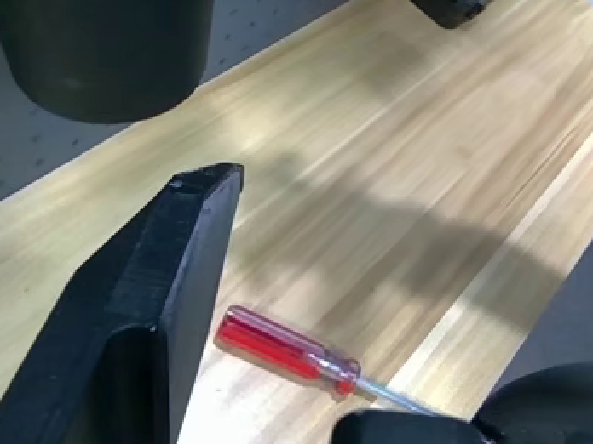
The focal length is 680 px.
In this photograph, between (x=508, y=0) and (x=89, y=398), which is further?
(x=508, y=0)

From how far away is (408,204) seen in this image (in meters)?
0.488

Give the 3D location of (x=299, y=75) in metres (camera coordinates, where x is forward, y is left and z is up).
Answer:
(0.530, -0.001, 0.115)

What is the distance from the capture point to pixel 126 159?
18.07 inches

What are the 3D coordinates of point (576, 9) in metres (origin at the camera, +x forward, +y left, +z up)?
(0.671, -0.293, 0.225)

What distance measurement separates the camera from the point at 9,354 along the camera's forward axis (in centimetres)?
38.6

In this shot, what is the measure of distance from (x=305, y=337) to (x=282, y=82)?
0.701 ft

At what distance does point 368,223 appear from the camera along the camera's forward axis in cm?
47.3

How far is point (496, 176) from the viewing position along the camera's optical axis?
52.4 cm

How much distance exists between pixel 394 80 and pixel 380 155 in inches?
3.22

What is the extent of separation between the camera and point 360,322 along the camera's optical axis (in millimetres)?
432

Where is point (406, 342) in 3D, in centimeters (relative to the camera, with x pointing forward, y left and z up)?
(43.0, -6.9, -7.7)

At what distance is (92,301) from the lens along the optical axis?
3.26 inches

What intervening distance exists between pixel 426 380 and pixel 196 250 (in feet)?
1.150

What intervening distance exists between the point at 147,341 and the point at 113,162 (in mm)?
391

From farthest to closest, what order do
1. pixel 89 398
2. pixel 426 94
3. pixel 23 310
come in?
pixel 426 94 → pixel 23 310 → pixel 89 398

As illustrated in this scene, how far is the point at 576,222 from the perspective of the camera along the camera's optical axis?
0.520m

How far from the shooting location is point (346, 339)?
0.425 m

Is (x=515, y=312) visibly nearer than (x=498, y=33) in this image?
Yes

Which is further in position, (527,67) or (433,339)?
(527,67)

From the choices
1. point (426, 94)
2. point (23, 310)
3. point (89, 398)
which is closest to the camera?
point (89, 398)

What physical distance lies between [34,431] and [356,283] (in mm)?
384

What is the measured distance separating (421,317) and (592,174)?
0.749 ft
